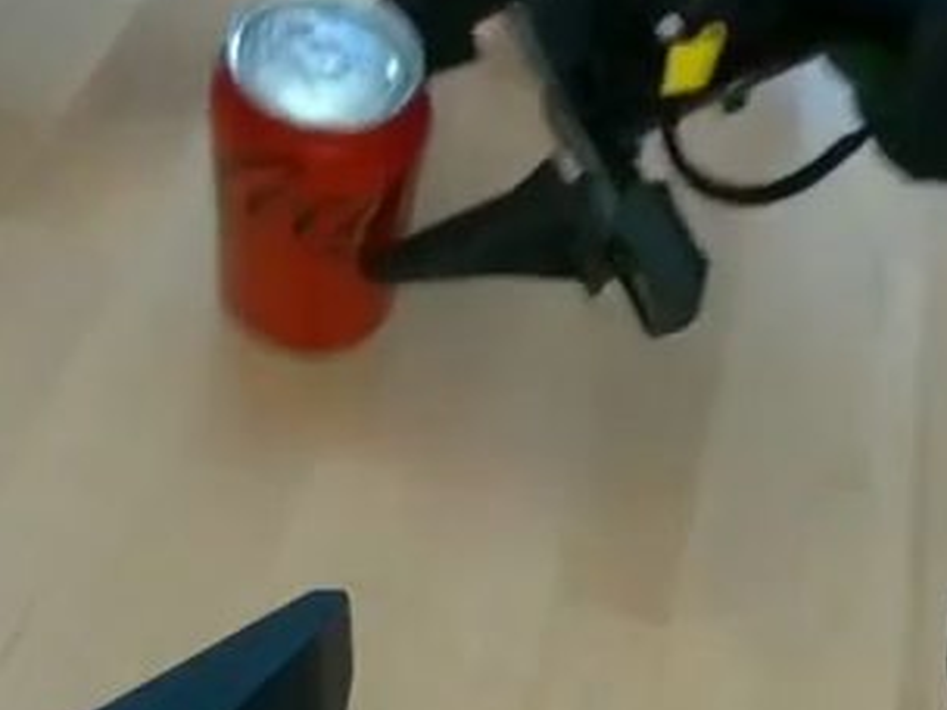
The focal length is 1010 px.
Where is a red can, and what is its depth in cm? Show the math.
Position in the image: (316, 169)
Opposite edges: (216, 175), (415, 175)
Span in pixels = 415 - 216 = 199 px
Real span ~ 5.8 cm
Depth = focal length * real span / span in pixels = 1010 * 5.8 / 199 = 29.4 cm
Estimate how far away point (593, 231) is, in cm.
30.8
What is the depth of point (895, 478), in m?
0.424
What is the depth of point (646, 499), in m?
0.389
